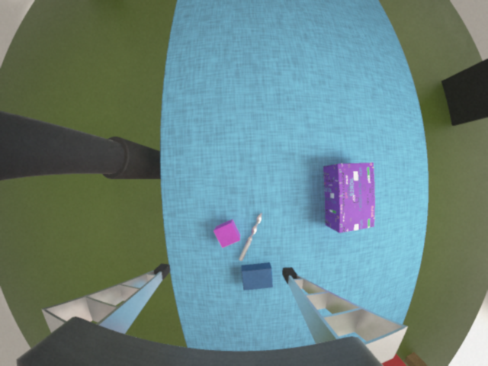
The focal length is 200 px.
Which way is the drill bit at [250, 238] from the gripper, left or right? right
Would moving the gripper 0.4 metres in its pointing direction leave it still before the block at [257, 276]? Nope.
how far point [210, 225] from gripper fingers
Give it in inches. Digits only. 8.5
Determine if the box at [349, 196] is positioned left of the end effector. Nope.
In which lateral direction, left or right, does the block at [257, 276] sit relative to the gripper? right
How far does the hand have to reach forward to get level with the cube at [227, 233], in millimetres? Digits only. 177
